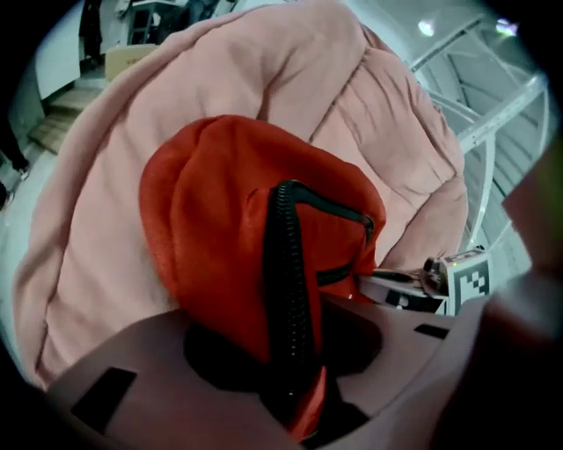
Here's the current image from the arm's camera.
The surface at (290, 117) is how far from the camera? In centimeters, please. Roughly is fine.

13

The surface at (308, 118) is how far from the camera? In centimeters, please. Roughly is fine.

15

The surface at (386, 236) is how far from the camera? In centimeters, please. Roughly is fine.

27

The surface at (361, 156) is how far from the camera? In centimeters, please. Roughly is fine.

21

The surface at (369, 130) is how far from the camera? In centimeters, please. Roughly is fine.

18

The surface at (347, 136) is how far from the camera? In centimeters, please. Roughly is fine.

19

